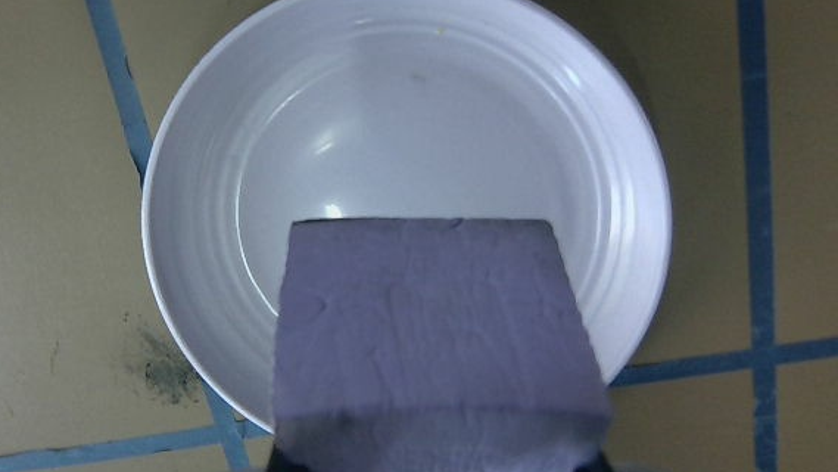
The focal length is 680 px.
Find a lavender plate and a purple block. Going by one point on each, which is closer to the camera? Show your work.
Lavender plate: at (192, 214), depth: about 26.4 cm
Purple block: at (432, 347), depth: about 12.6 cm
Compare the depths: 12.6 < 26.4
Closer to the camera: purple block
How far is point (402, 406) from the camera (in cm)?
11.7
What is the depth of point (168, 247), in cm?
26.2
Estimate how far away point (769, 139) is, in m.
0.263
